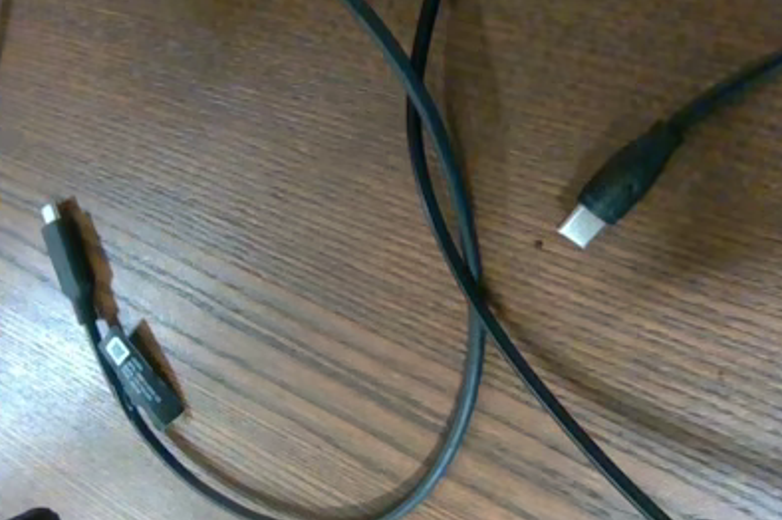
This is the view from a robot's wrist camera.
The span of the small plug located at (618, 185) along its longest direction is 30 millimeters.
